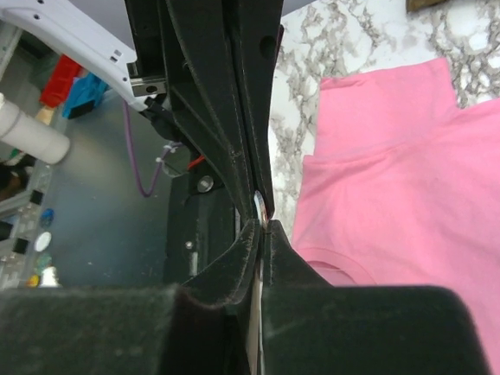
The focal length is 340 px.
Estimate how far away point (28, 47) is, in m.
2.532
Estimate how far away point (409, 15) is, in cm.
52.8
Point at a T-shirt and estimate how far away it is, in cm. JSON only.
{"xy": [426, 191], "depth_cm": 39.7}
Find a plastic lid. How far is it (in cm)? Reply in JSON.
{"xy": [43, 240], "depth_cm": 68.9}
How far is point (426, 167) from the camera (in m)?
0.409
